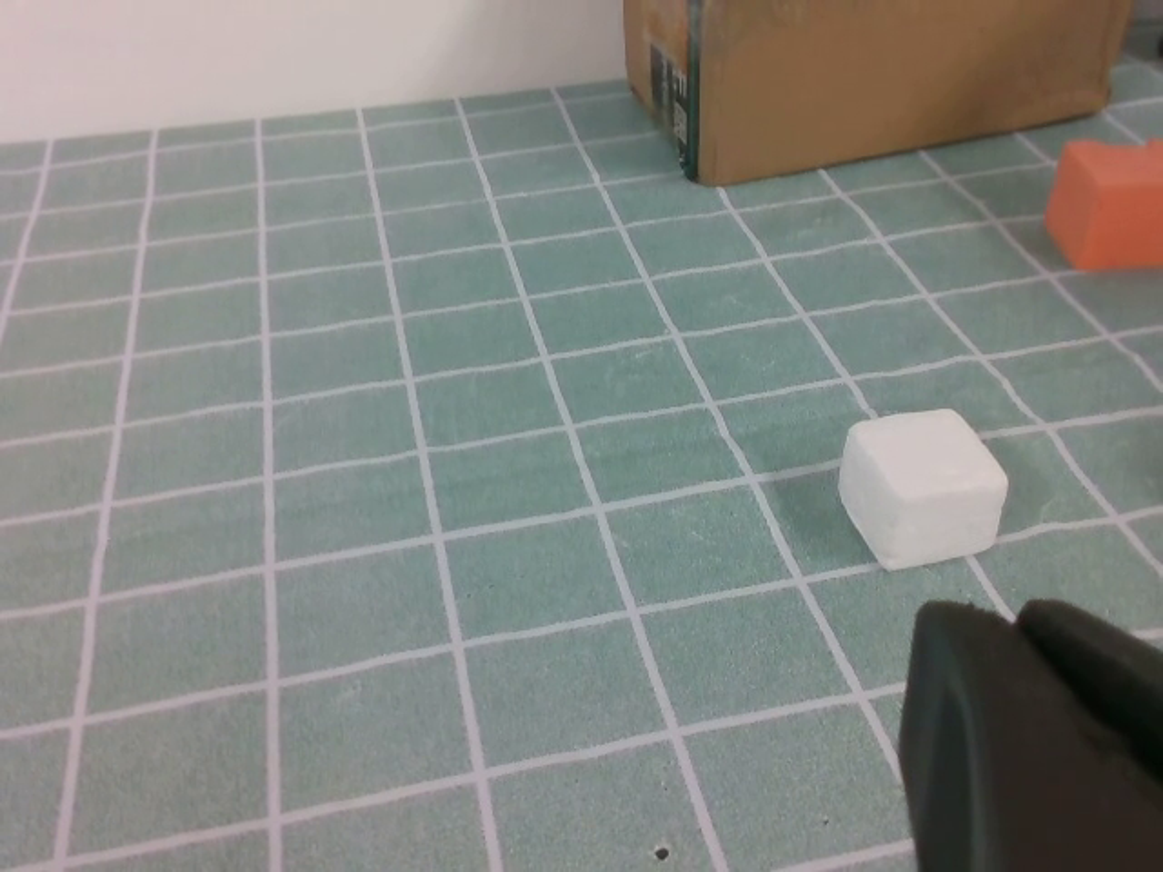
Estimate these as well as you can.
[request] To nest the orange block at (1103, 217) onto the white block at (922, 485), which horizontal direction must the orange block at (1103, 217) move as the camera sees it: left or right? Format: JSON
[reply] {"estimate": "left"}
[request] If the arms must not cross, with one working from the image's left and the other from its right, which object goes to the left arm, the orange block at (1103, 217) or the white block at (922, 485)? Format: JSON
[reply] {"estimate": "the white block"}
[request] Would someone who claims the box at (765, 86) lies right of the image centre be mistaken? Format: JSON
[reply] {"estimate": "no"}
